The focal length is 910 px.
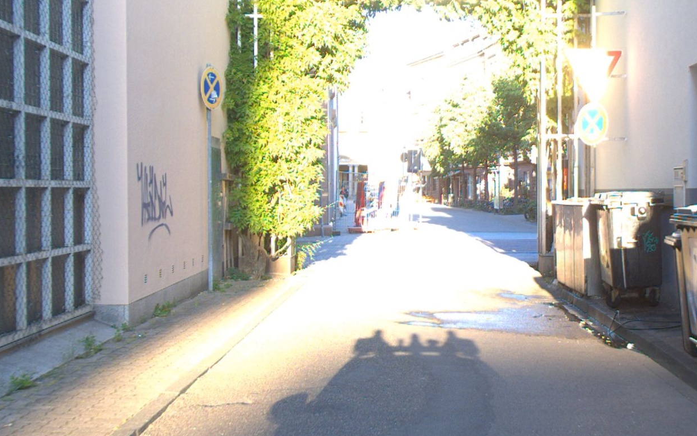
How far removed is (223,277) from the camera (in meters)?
14.9

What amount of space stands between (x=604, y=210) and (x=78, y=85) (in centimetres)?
636

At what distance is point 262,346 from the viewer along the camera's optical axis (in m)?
8.81

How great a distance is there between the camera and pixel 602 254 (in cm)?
1199

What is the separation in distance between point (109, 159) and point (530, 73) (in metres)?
8.37

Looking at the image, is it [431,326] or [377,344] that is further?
[431,326]

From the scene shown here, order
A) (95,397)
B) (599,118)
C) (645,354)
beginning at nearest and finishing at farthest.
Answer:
1. (95,397)
2. (645,354)
3. (599,118)

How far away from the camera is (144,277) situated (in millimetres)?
10178

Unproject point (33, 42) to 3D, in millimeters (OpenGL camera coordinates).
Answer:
(-2689, 1432, -8036)

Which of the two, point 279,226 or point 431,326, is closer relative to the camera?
point 431,326

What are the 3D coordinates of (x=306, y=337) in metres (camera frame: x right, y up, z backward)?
(-0.41, -1.16, -9.34)

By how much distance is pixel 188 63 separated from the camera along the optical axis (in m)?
12.4

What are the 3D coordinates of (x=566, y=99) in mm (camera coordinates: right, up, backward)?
(3825, 1984, -15770)

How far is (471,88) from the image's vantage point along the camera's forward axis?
77499 mm

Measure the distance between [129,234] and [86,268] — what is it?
526mm

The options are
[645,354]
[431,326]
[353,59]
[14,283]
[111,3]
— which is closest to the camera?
[14,283]

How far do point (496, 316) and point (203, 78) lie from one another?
5.20 m

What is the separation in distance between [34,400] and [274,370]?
1936 mm

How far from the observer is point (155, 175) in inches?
417

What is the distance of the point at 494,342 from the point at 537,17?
7.80m

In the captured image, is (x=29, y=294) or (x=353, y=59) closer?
(x=29, y=294)

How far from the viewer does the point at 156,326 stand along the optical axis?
1005 centimetres

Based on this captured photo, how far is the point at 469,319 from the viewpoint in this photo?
36.1ft
